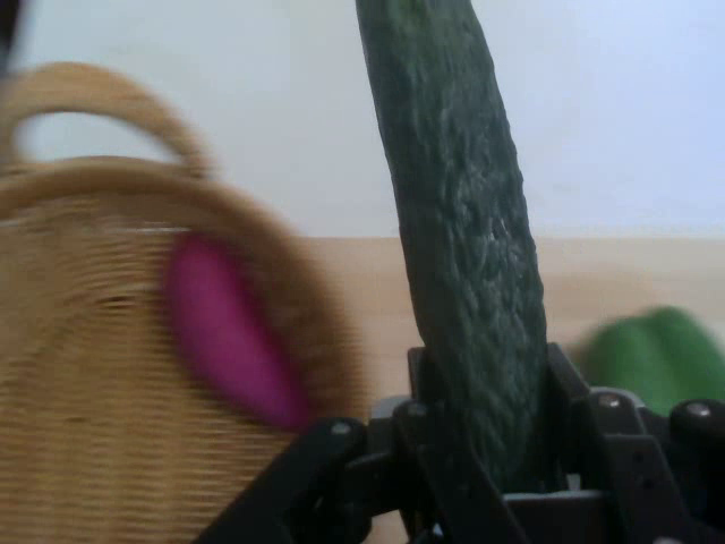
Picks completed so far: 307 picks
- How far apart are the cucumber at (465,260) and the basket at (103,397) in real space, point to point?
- 25.0 cm.
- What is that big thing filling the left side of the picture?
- It's a tan woven wicker basket with a handle.
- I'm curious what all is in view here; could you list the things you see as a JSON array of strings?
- ["cucumber", "wicker basket", "elongated magenta object", "blurry green object", "black gripper", "light wooden surface"]
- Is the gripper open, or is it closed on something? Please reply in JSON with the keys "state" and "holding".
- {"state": "closed", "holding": "cucumber"}
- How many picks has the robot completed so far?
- The robot has completed 307 picks so far.
